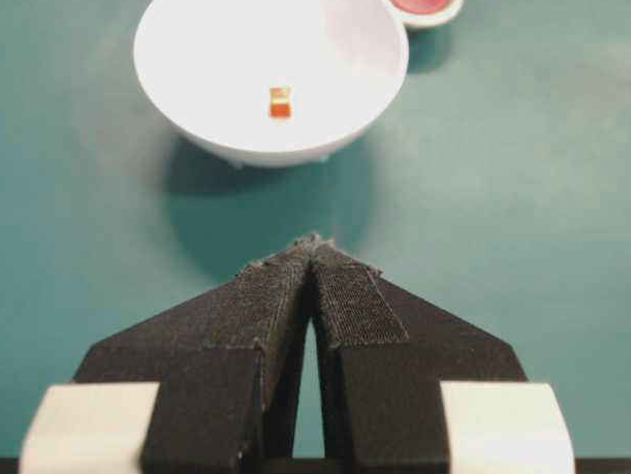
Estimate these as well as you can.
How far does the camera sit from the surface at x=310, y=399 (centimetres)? 17.8
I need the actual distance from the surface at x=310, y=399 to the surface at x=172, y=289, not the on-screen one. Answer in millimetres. 49
